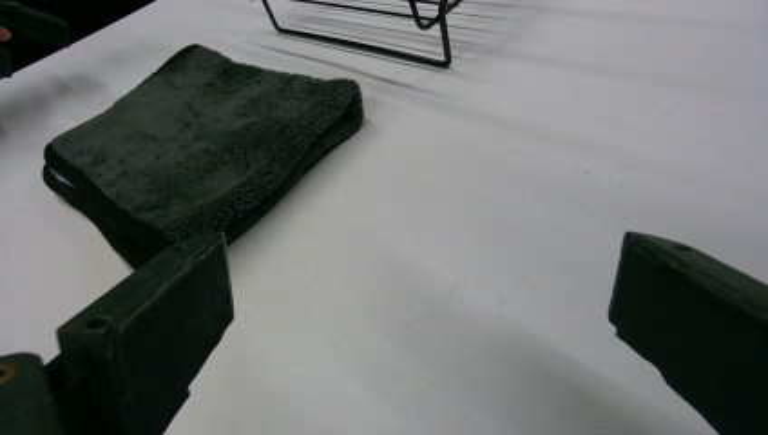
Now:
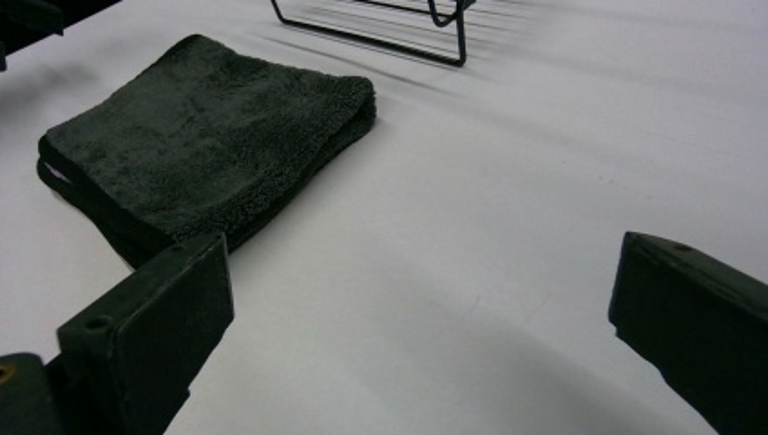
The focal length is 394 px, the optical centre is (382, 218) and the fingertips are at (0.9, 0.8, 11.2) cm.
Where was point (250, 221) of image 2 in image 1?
[240, 217]
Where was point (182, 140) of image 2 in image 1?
[178, 144]
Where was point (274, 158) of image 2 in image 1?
[264, 158]
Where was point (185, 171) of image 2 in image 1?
[180, 172]
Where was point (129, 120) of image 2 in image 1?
[129, 127]
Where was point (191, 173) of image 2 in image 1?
[185, 174]
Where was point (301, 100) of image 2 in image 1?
[292, 103]
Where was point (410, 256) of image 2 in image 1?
[393, 248]
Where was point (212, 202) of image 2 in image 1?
[204, 200]
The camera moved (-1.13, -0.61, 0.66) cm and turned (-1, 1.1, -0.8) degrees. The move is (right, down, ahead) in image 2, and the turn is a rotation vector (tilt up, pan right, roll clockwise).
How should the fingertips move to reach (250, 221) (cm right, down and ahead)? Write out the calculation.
Match in image 1: (240, 217)
Lens distortion: small
Without the rotation = (240, 217) rotated by (1, -1.1, 0.8) degrees = (231, 208)
Disparity in x = 231 - 250 = -19 px
Pixels from centre = 231 - 382 = -151 px
Depth = (focal length * move right - pixels from centre * move ahead) / disparity = (394 * (-1.13) - (-151) * 0.66) / (-19) = (-445.22 - (-99.66)) / (-19) = -345.56 / (-19) = 18.2 cm
Right of the camera = (x - centre x) * depth / focal length = (250 - 382) * 18.2 / 394 = -6.1 cm
Down from the camera = (y - centre y) * depth / focal length = (221 - 218) * 18.2 / 394 = 0.1 cm
Offset = (right, down, depth) - fingertips = (-6.1, 0.1, 18.2) - (0.9, 0.8, 11.2) = (-7.0, -0.7, 7.0) cm
Between the fingers? no
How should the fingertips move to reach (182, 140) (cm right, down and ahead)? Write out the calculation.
Match in image 1: (178, 144)
Lens distortion: small
Without the rotation = (178, 144) rotated by (1, -1.1, 0.8) degrees = (169, 133)
Disparity in x = 169 - 182 = -13 px
Pixels from centre = 169 - 382 = -213 px
Depth = (focal length * move right - pixels from centre * move ahead) / disparity = (394 * (-1.13) - (-213) * 0.66) / (-13) = (-445.22 - (-140.58)) / (-13) = -304.64 / (-13) = 23.4 cm
Right of the camera = (x - centre x) * depth / focal length = (182 - 382) * 23.4 / 394 = -11.9 cm
Down from the camera = (y - centre y) * depth / focal length = (140 - 218) * 23.4 / 394 = -4.6 cm
Offset = (right, down, depth) - fingertips = (-11.9, -4.6, 23.4) - (0.9, 0.8, 11.2) = (-12.8, -5.4, 12.2) cm
Between the fingers? no
